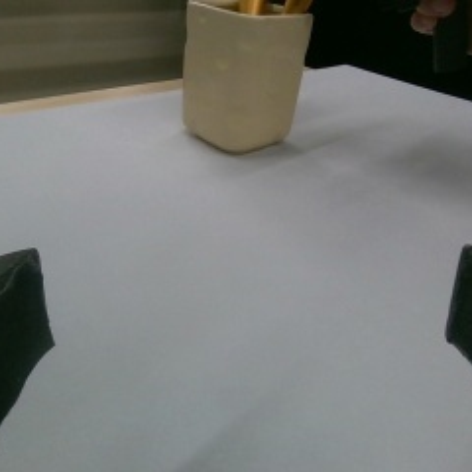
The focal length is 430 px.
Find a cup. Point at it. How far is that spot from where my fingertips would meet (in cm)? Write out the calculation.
Where the fingertips would meet: at (241, 264), depth ≈ 11.4 cm
Cup: at (244, 75), depth ≈ 32.2 cm
Ahead = object depth − fingertip depth = 32.2 − 11.4 = 20.8 cm
Right of the fingertips ≈ 2.0 cm
Down from the fingertips ≈ -12.9 cm
Straight-line distance = √(ahead² + right² + down²) = √(20.8² + 2.0² + (-12.9)²) = 24.6 cm
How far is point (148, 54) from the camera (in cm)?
171.5
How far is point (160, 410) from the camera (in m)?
0.165
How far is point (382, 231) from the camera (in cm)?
28.5
